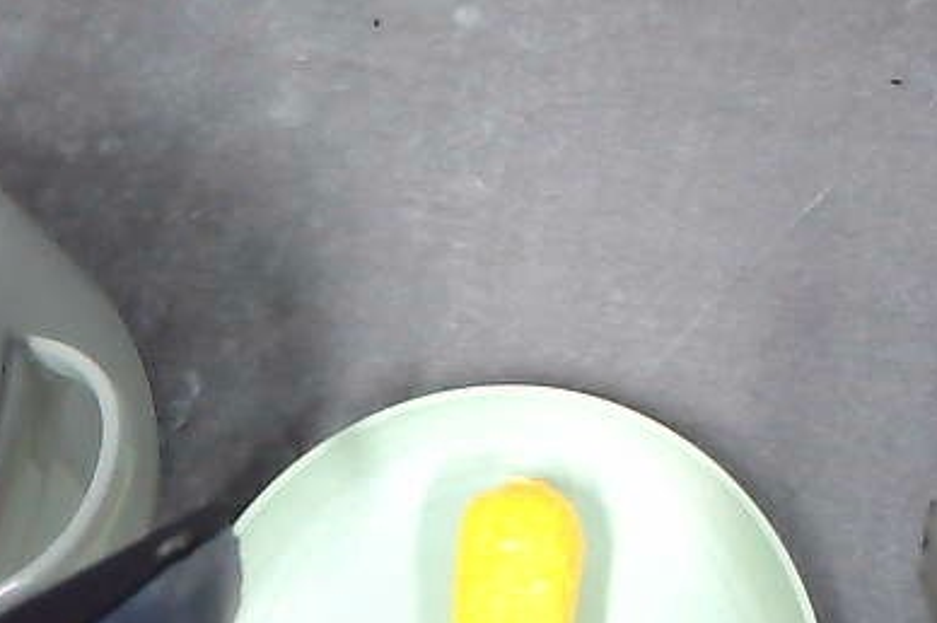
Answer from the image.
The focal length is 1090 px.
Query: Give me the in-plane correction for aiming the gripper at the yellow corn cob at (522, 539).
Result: Adjust 17 millimeters left and 108 millimeters down.
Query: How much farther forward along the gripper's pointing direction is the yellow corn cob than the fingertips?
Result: About 166 millimeters.
